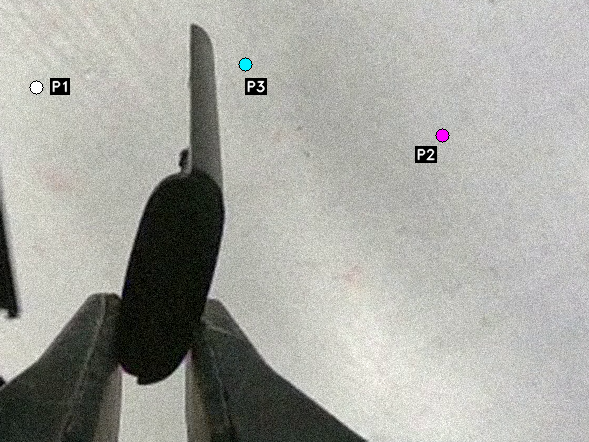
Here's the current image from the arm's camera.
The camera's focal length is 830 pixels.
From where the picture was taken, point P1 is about 25.0 centimetres away.
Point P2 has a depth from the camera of 26.2 centimetres.
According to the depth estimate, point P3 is 25.0 centimetres from the camera.
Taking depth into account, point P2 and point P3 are 6.4 centimetres apart.
